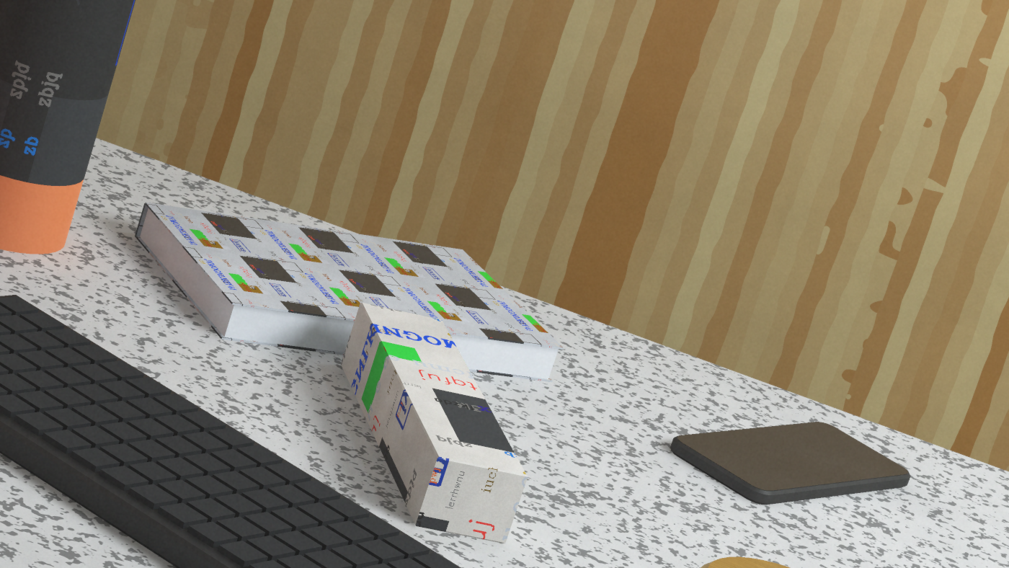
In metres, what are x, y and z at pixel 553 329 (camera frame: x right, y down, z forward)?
(0.029, 0.027, 2.069)

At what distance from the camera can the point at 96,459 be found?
63.99 inches

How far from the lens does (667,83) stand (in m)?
2.409

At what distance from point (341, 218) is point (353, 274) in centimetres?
50.1

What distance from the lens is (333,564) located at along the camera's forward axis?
159.6 centimetres

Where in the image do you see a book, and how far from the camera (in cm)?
(330, 285), 195.0 cm

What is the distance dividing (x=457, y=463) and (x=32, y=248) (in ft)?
1.066

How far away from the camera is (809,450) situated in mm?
1980

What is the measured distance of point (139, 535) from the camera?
1.592 meters

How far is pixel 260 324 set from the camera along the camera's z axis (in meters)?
1.887

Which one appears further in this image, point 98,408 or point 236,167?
point 236,167

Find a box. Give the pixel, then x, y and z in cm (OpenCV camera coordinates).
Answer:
(432, 424), at (-3.5, 6.9, 174.4)

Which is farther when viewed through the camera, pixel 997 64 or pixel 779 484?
pixel 997 64

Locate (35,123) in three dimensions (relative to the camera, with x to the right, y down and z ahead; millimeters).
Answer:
(-248, -85, 1883)

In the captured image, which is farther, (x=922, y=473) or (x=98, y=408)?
(x=922, y=473)

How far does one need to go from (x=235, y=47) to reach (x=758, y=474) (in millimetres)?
689

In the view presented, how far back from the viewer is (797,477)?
193.1 cm

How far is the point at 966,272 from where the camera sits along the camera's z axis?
2401mm

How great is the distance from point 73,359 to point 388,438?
0.165 metres
